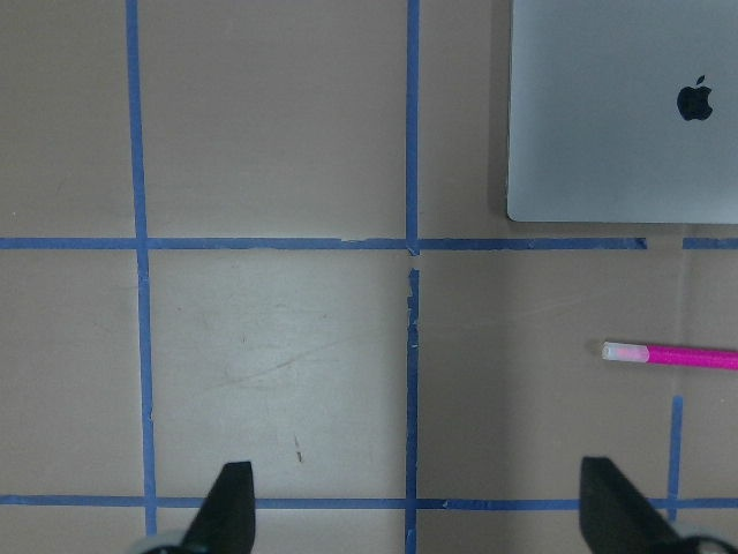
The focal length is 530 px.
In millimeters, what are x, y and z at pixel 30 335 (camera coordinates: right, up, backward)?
(-310, -51, -485)

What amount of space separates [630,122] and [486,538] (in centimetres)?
39.2

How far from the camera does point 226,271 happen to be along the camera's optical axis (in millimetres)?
478

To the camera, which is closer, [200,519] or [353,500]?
[200,519]

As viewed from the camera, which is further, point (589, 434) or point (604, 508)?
point (589, 434)

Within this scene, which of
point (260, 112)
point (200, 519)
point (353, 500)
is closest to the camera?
point (200, 519)

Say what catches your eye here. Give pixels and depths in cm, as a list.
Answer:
- pen (675, 356): 47.0 cm

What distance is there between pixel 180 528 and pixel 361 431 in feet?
0.639

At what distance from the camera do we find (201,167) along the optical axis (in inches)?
18.47

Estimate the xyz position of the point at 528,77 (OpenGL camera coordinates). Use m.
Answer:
(0.132, 0.170, -0.451)

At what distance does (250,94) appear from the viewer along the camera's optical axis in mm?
463

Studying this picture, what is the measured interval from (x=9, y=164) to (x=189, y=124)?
0.165 meters

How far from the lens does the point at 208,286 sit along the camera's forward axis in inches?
18.86

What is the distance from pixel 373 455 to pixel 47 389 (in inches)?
11.97

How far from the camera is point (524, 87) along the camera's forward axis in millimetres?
452

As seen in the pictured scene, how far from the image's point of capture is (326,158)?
467 millimetres

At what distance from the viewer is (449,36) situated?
45.6cm

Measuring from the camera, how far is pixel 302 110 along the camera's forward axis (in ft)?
1.521
